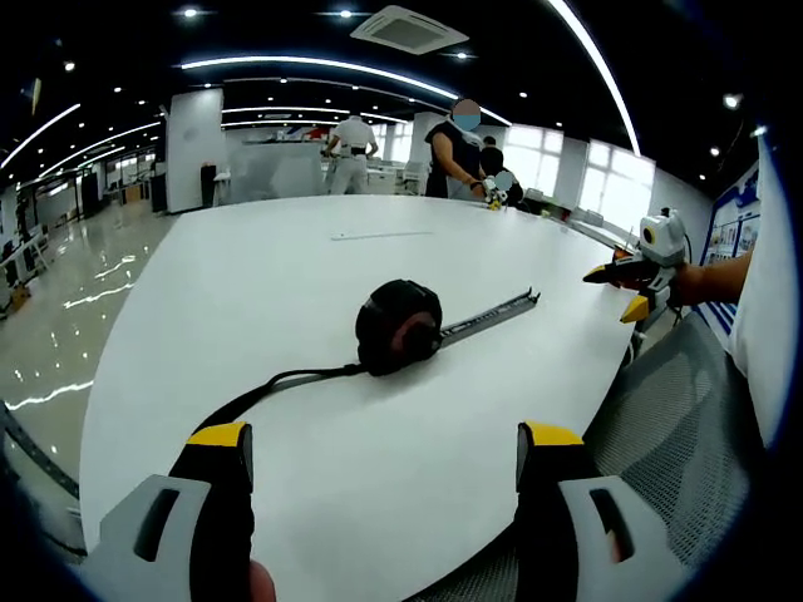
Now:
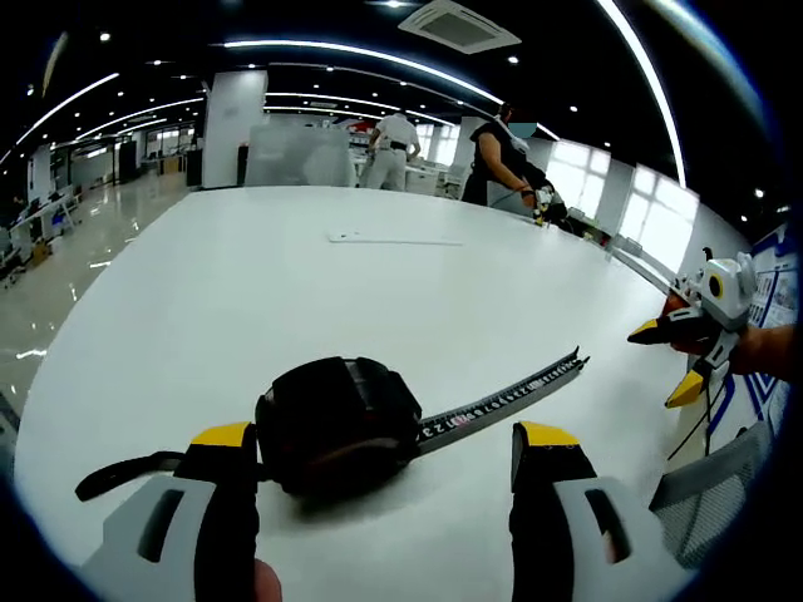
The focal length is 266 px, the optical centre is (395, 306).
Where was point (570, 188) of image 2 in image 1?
[526, 170]
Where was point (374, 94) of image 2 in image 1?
[327, 101]
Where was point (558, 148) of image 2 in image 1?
[512, 133]
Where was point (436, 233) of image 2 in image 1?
[410, 226]
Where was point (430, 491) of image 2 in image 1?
[452, 365]
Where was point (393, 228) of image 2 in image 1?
[376, 225]
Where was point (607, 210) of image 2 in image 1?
[565, 186]
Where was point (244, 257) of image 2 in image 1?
[270, 257]
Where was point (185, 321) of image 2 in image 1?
[246, 302]
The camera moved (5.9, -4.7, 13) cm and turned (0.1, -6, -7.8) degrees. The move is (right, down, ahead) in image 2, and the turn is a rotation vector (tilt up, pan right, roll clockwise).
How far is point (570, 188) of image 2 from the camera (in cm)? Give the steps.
Match in image 1: (526, 170)
Lens distortion: too large to triangulate
Estimated depth ≈ 456.3 cm
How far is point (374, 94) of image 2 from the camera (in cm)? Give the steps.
Match in image 1: (327, 101)
Lens distortion: too large to triangulate
Estimated depth ≈ 478.0 cm
